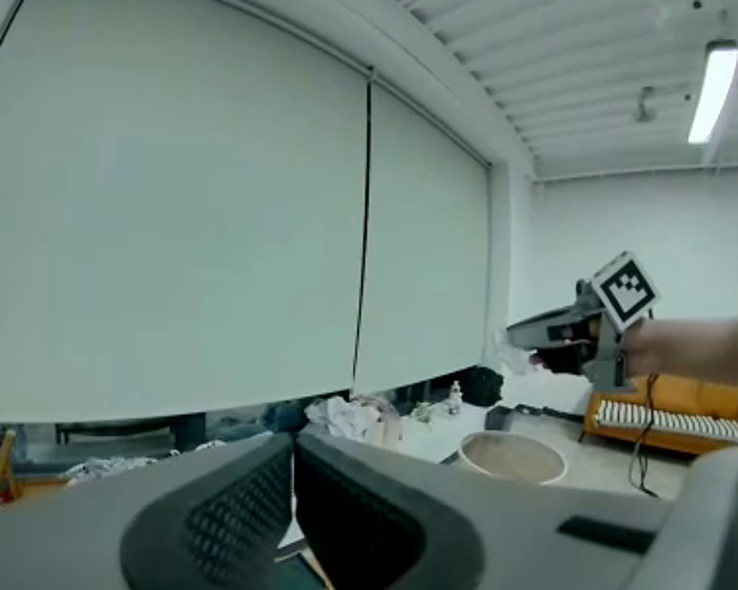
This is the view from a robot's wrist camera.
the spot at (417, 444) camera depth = 6.0 feet
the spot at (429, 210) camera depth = 6.9 feet
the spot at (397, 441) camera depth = 5.2 feet
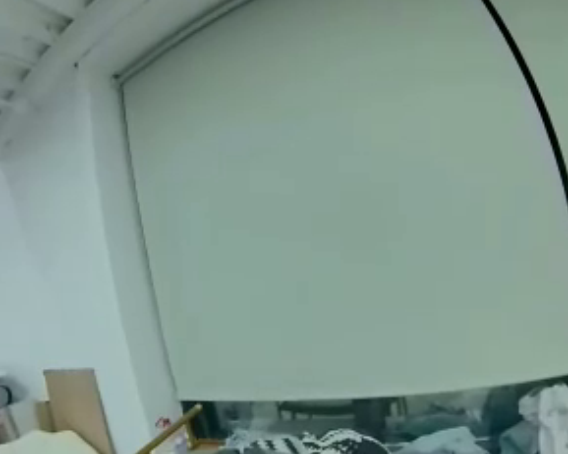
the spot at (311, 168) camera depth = 3.8 feet
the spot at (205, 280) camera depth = 4.2 feet
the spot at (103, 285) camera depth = 4.1 feet
